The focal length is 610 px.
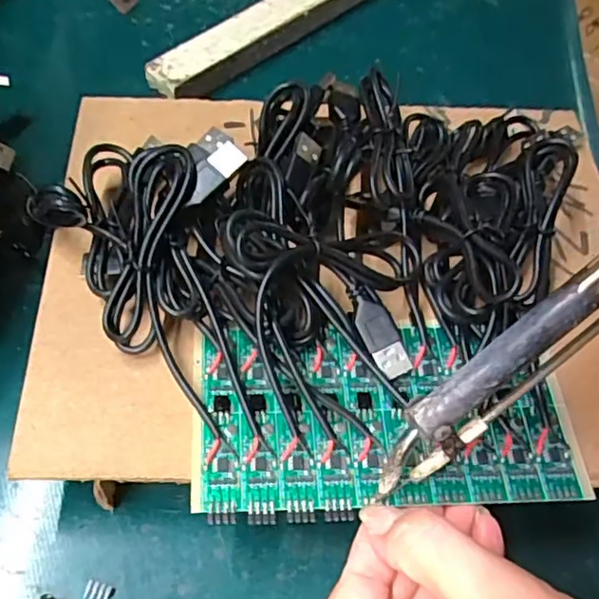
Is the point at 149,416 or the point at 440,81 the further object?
the point at 440,81

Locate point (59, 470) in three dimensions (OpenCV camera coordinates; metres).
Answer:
(-0.085, 0.061, 0.204)

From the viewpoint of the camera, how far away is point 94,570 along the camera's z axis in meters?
0.21

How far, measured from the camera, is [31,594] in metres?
0.21

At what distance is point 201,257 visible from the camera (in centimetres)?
25.0

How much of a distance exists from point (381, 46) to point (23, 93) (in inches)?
9.05

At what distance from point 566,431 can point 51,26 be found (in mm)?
397

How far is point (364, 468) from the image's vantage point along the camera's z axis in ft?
0.70

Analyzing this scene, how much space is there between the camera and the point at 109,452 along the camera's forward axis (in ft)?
0.69

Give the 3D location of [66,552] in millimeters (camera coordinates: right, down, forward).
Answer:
(-89, 98, 217)

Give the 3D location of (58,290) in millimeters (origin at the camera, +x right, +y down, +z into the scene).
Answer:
(-101, -2, 251)

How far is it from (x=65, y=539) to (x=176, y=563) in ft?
0.14

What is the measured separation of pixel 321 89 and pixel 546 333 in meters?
0.17

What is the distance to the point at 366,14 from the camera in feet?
1.50

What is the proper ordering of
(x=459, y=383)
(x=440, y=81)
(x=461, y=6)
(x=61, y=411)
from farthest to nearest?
(x=461, y=6)
(x=440, y=81)
(x=61, y=411)
(x=459, y=383)

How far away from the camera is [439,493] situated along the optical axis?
0.21 meters

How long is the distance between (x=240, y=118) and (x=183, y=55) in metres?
0.09

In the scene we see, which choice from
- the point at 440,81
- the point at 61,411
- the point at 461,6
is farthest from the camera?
the point at 461,6

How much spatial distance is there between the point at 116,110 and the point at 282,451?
205mm

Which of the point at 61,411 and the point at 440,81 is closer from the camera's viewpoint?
the point at 61,411

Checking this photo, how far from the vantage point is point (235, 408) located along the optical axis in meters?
0.22

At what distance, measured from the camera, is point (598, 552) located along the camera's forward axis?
9.36 inches

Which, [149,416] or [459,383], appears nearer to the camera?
[459,383]
